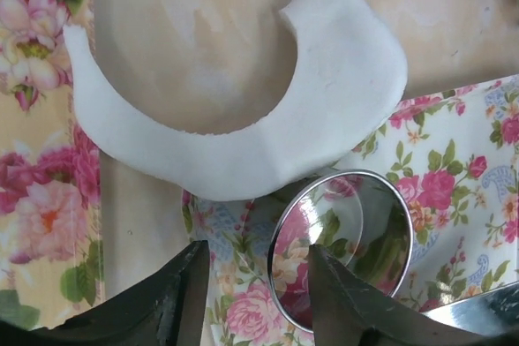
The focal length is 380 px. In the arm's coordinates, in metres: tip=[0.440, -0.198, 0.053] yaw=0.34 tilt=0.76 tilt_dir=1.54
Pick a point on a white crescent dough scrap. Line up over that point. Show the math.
White crescent dough scrap: at (234, 165)
Going straight down, the gripper lands at: (234, 235)
Gap right in the picture ≈ -0.007 m
Gap up in the picture ≈ 0.034 m
Picture right, in the arm's axes = (cos(yaw), sin(yaw)) = (cos(0.34), sin(0.34)) = (0.943, 0.333)
Picture up, in the arm's axes = (-sin(yaw), cos(yaw)) = (-0.333, 0.943)
Move = gap right × picture right + gap up × picture up = -0.007 × (0.943, 0.333) + 0.034 × (-0.333, 0.943) = (-0.018, 0.030) m
Goal = tip + move = (0.440, -0.198) + (-0.018, 0.030) = (0.422, -0.168) m
Length of the move = √((-0.018)² + 0.030²) = 0.035 m
Already lined up (within 0.02 m)? 0.035 ≥ 0.02, so no
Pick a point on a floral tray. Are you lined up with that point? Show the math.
Floral tray: at (462, 146)
Going straight down, the gripper lands at: (234, 235)
Gap right in the picture ≈ 0.133 m
Gap up in the picture ≈ 0.040 m
Picture right, in the arm's axes = (cos(yaw), sin(yaw)) = (cos(0.34), sin(0.34)) = (0.943, 0.333)
Picture up, in the arm's axes = (-sin(yaw), cos(yaw)) = (-0.333, 0.943)
Move = gap right × picture right + gap up × picture up = 0.133 × (0.943, 0.333) + 0.040 × (-0.333, 0.943) = (0.112, 0.082) m
Goal = tip + move = (0.440, -0.198) + (0.112, 0.082) = (0.552, -0.116) m
Length of the move = √(0.112² + 0.082²) = 0.139 m
Lined up (within 0.02 m)? 0.139 ≥ 0.02, so no
